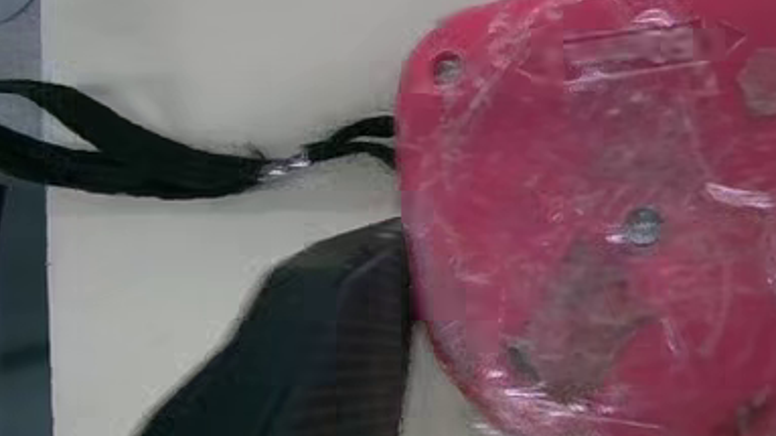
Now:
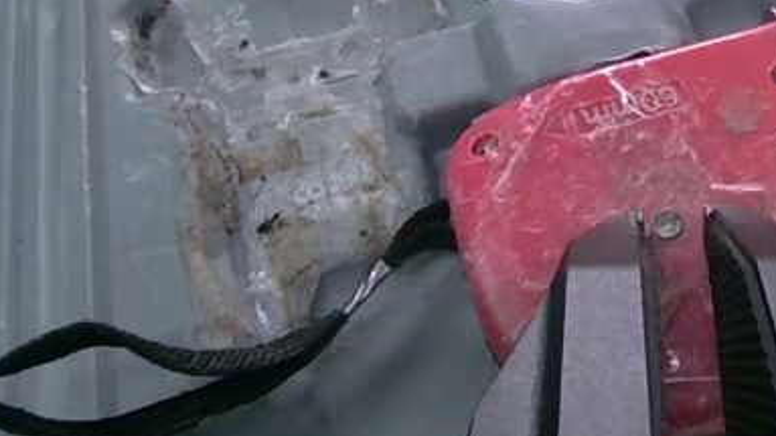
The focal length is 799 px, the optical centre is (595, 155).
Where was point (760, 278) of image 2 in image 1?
on the gripper
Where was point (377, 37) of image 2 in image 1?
out of view
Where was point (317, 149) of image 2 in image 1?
out of view
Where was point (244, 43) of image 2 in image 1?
out of view
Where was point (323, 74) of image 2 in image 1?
out of view
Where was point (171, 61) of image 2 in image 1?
out of view
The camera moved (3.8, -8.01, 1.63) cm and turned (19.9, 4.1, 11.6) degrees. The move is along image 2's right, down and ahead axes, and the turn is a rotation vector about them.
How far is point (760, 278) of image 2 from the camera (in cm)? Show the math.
In image 1: it moves with the camera, so can't triangulate
Depth by eye ≈ 7.7 cm
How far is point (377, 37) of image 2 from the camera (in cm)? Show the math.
In image 1: out of view, so can't triangulate
Depth by eye ≈ 15.4 cm
